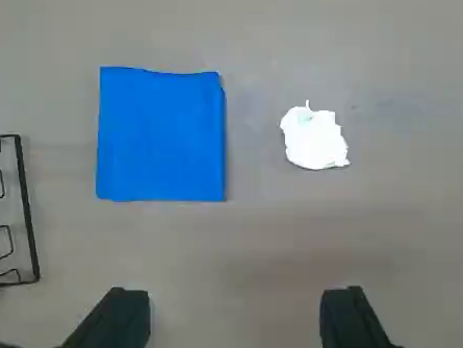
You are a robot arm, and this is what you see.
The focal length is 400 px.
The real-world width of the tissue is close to 0.082 meters.
